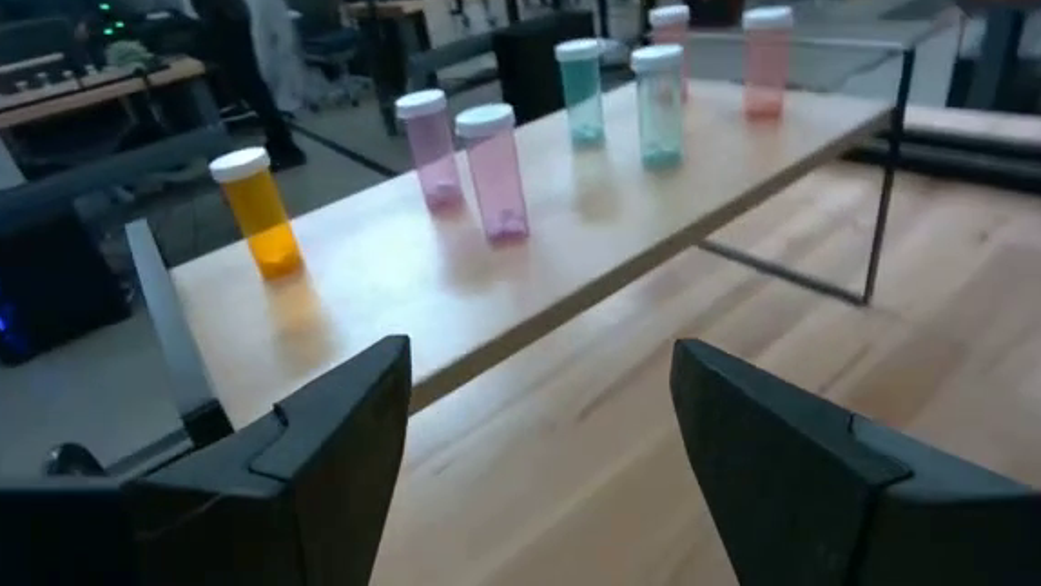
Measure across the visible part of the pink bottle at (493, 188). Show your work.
Physical size ≈ 6.4 cm
Opposite edges: (483, 106), (500, 241)
Apparent size = √((500 − 483)² + (241 − 106)²) = 136 px
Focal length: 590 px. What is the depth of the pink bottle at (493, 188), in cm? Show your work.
Depth = focal length × physical size ÷ apparent size = 590 × 6.4 ÷ 136 = 27.8 cm
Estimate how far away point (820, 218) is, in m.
0.535
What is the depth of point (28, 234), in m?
2.062
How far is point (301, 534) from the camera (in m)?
0.059
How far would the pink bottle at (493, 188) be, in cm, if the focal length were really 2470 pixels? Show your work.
Depth = focal length × physical size ÷ apparent size = 2470 × 6.4 ÷ 136 = 116.2 cm
